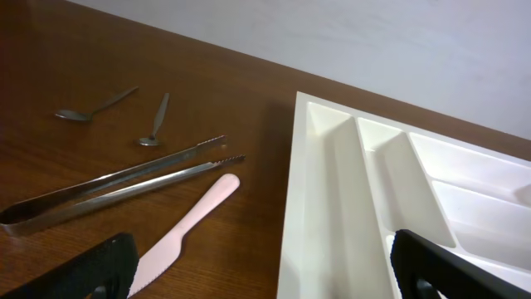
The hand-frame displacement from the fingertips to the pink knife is 8.8 centimeters left, 10.7 centimeters down and 9.0 centimeters forward.
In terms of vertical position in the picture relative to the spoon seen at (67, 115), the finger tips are further down.
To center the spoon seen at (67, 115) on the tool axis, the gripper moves 23.9 centimeters left and 3.1 centimeters down.
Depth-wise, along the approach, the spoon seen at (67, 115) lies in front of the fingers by 23.5 centimeters.
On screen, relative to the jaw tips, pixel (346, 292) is lower.
